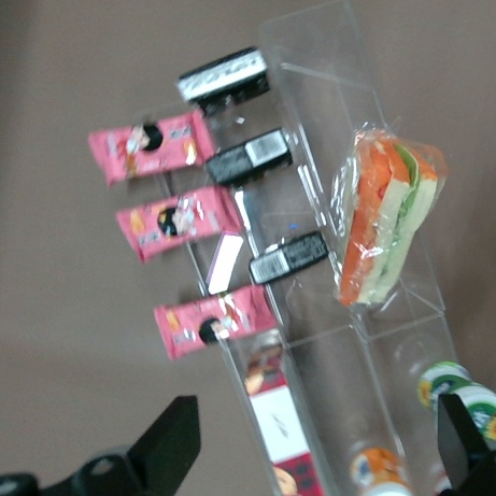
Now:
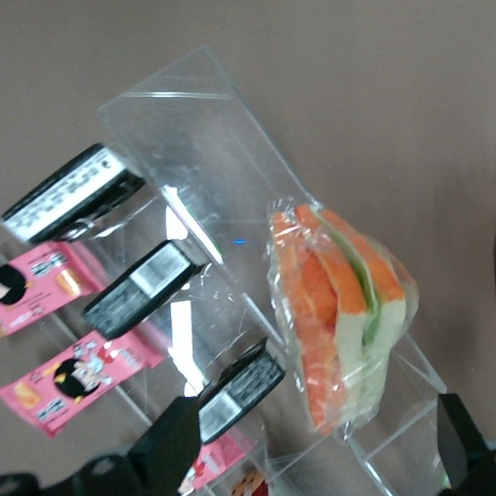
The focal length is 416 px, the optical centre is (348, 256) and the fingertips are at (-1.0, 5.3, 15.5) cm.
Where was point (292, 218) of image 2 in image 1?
[370, 134]
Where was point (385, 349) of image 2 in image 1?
[411, 228]
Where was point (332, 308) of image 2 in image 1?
[387, 179]
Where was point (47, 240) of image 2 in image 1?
[197, 106]
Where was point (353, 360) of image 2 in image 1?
[386, 234]
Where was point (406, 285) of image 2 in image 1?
[440, 175]
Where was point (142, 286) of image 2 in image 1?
[250, 156]
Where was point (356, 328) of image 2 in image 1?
[399, 196]
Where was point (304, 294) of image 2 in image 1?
[370, 168]
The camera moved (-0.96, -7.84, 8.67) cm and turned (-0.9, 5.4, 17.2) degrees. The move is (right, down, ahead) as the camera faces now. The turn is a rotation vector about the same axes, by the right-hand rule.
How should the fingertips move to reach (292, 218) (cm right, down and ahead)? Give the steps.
Same point in image 1: (370, 134)
Lens distortion: small
Corrected for the turn = (370, 134) rotated by (0.9, -5.4, -17.2) degrees = (293, 131)
Shift in y = 131 − 218 = -87 px
Pixels from centre = 131 − 256 = -125 px
Depth = (focal length × move down − pixels from centre × move ahead) ÷ shift = (416 × (-7.84) − (-125) × 8.67) ÷ (-87) = (-3261.44 − (-1083.75)) ÷ (-87) = -2177.69 ÷ (-87) = 25.0 cm
Right of the camera = (x − centre x) × depth ÷ focal length = (292 − 348) × 25.0 ÷ 416 = -3.4 cm
Down from the camera = (y − centre y) × depth ÷ focal length = (218 − 256) × 25.0 ÷ 416 = -2.3 cm
From the fingertips = (right, down, depth) − fingertips = (-3.4, -2.3, 25.0) − (-1.0, 5.3, 15.5) = (-2.4, -7.6, 9.5) cm
Between the fingers? no
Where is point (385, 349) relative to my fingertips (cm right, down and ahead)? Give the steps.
Same point in image 1: (411, 228)
Lens distortion: small
Corrected for the turn = (411, 228) rotated by (0.9, -5.4, -17.2) degrees = (360, 210)
Shift in y = 210 − 349 = -139 px
Pixels from centre = 210 − 256 = -46 px
Depth = (focal length × move down − pixels from centre × move ahead) ÷ shift = (416 × (-7.84) − (-46) × 8.67) ÷ (-139) = (-3261.44 − (-398.82)) ÷ (-139) = -2862.62 ÷ (-139) = 20.6 cm
Right of the camera = (x − centre x) × depth ÷ focal length = (385 − 348) × 20.6 ÷ 416 = 1.8 cm
Down from the camera = (y − centre y) × depth ÷ focal length = (349 − 256) × 20.6 ÷ 416 = 4.6 cm
From the fingertips = (right, down, depth) − fingertips = (1.8, 4.6, 20.6) − (-1.0, 5.3, 15.5) = (2.8, -0.7, 5.1) cm
Between the fingers? no
